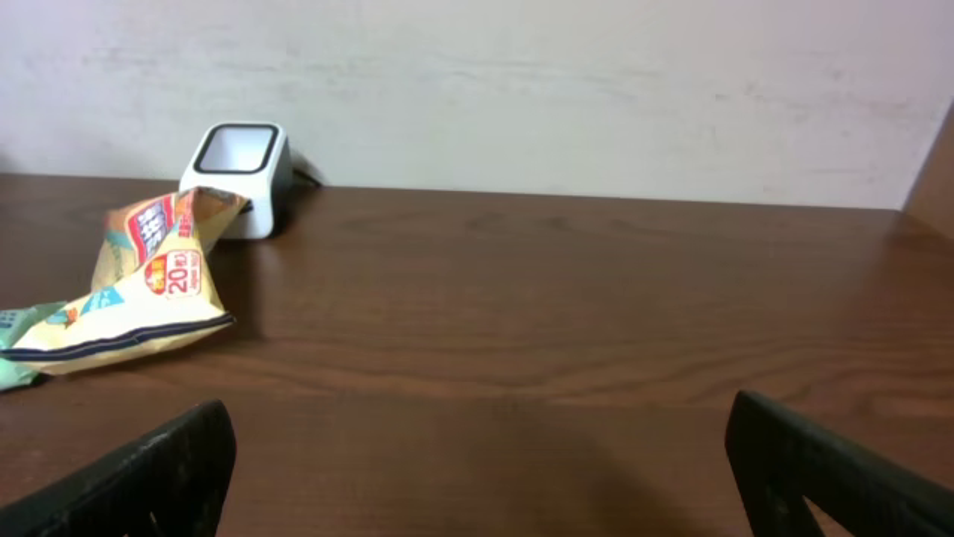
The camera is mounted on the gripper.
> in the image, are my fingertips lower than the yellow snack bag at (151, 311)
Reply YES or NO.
YES.
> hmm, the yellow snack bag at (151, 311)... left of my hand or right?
Left.
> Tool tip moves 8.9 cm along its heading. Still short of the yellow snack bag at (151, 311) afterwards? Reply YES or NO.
YES.
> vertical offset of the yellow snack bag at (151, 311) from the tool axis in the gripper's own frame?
Down by 8.1 cm.
